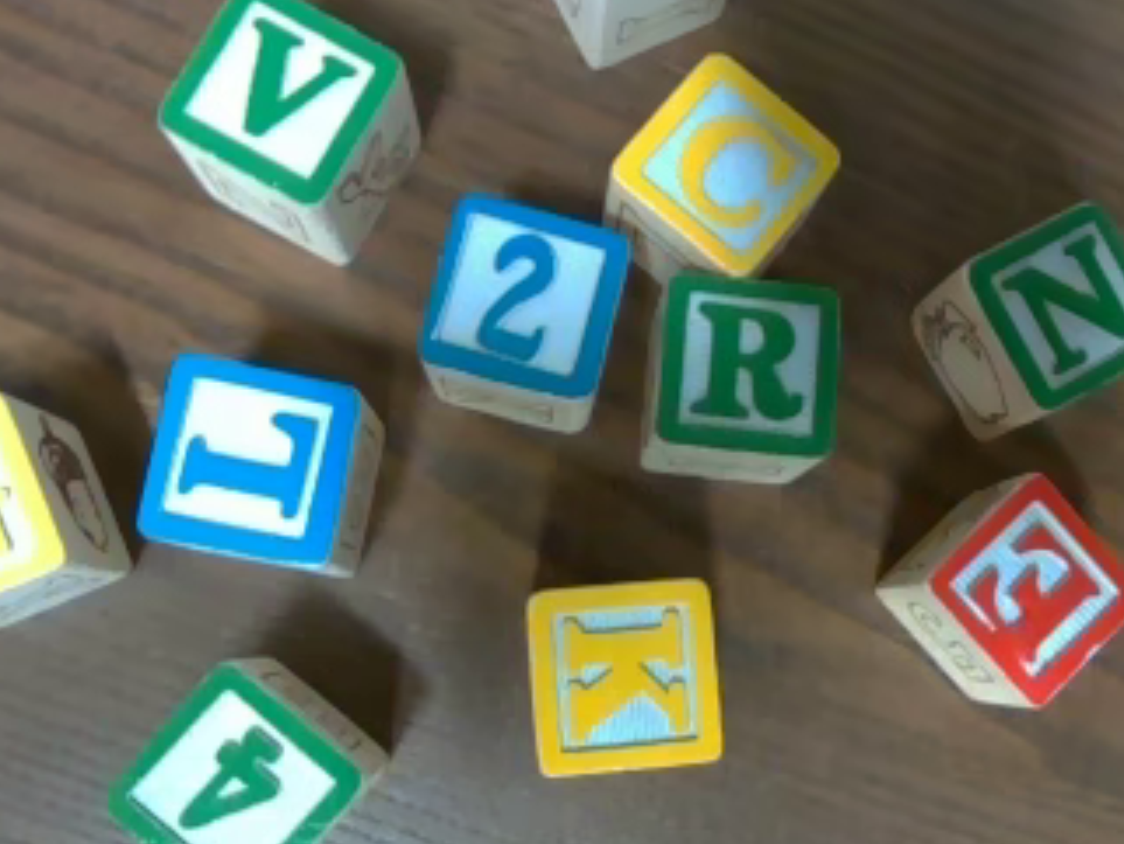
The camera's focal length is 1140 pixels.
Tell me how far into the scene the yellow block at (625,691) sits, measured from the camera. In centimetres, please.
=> Its depth is about 18.5 cm.
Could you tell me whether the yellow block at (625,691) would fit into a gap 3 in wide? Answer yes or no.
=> Yes
